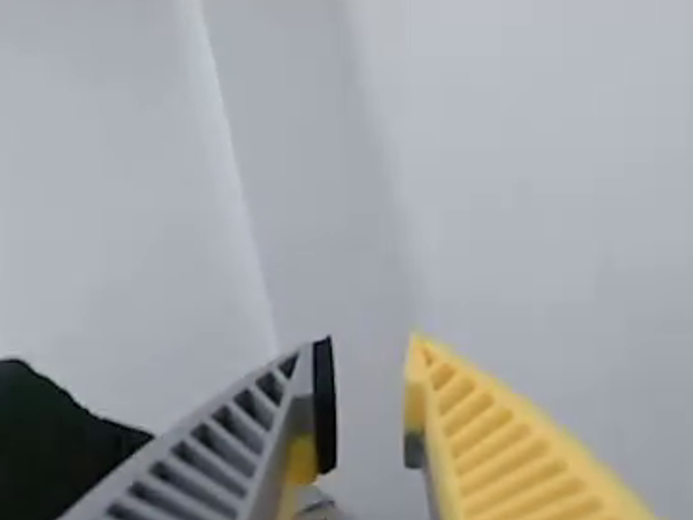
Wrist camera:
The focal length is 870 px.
Nearer to camera: the spot at (100, 79), or the white wall at (659, 68)? Return JSON.
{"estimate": "white wall at (659, 68)"}
Nearer to camera: the spot at (81, 194), or the spot at (467, 56)? Return JSON.
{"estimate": "spot at (467, 56)"}
Nearer to camera: the spot at (582, 129), or the spot at (47, 121)? Return JSON.
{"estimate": "spot at (582, 129)"}
Please estimate how far the spot at (81, 194) lies from the white wall at (659, 68). Measure in m. Return JSON.
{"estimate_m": 1.04}
Is the spot at (367, 275) in excess of 0.8 m from the lens? Return JSON.
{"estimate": true}
How far does the spot at (467, 56) sit from the spot at (367, 275)? Measure in m. Return JSON.
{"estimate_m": 0.47}
Is it more than 2 m from the camera to the spot at (381, 380)? Return JSON.
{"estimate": false}
The spot at (381, 380) to the spot at (47, 121), how far? Measure in m. Return JSON.
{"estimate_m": 0.75}
